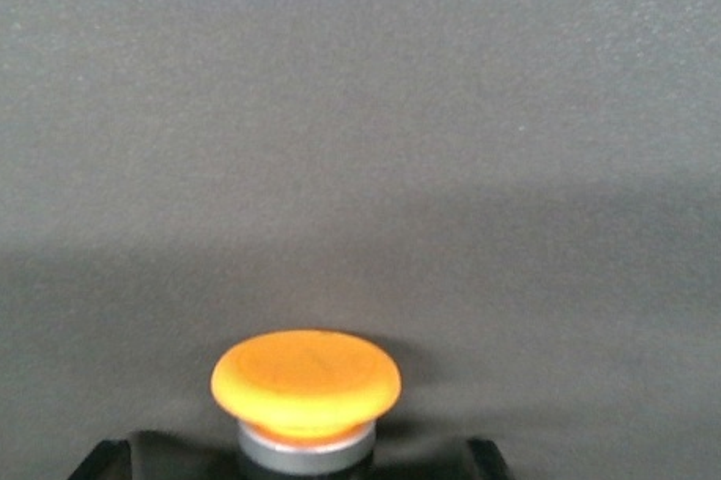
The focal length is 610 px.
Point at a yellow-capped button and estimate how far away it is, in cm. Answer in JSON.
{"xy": [306, 386], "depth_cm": 12.5}
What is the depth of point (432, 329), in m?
0.15
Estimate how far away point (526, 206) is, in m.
0.14
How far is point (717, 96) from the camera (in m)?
0.13
